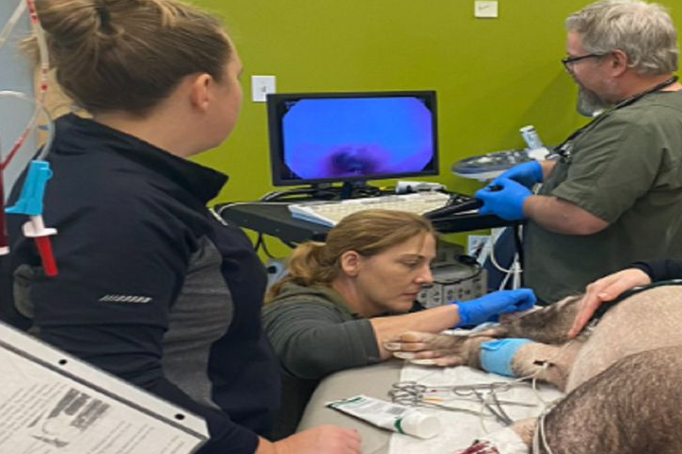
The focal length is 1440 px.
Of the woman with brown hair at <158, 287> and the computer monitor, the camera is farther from the computer monitor.
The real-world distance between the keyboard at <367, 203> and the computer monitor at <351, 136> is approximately 0.23m.
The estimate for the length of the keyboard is 0.39m.
